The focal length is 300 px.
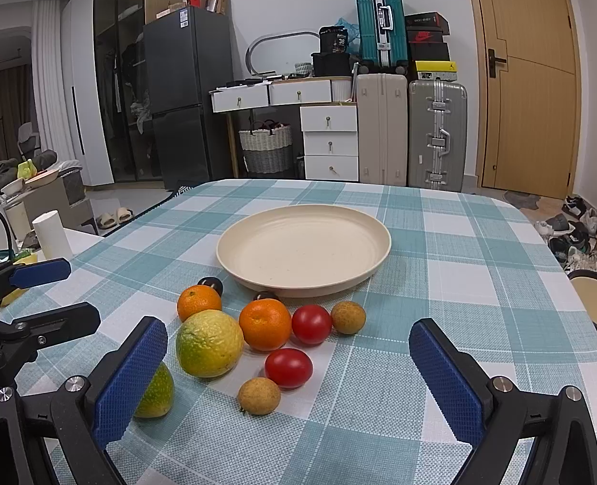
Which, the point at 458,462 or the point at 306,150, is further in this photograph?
the point at 306,150

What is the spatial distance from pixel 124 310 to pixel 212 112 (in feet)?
7.293

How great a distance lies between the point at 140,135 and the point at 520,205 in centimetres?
356.2

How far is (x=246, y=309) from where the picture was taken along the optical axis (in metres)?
0.243

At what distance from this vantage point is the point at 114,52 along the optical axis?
2.163 m

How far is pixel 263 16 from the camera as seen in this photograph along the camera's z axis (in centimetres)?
195.9

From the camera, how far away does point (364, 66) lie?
1.690 m

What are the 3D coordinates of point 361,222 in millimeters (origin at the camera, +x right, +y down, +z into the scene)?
(93, -28, 422)

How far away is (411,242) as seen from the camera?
1.323 feet

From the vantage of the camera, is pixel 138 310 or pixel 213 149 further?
pixel 213 149

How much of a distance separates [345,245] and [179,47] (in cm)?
237.7

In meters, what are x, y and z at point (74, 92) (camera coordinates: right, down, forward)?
(-2.754, -1.857, 2.469)

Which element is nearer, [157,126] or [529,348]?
[529,348]

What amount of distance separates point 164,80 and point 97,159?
61.13 inches

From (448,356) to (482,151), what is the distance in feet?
8.607

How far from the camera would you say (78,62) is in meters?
2.260

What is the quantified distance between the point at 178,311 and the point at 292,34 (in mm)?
2483

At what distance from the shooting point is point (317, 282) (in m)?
0.329

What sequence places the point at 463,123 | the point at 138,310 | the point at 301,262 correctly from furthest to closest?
1. the point at 463,123
2. the point at 301,262
3. the point at 138,310

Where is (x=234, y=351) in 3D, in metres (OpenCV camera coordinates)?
(-0.049, 0.083, 0.209)

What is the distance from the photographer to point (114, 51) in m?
2.152

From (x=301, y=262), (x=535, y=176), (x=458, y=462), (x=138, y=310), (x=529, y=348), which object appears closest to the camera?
(x=458, y=462)

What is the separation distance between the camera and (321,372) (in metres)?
0.223
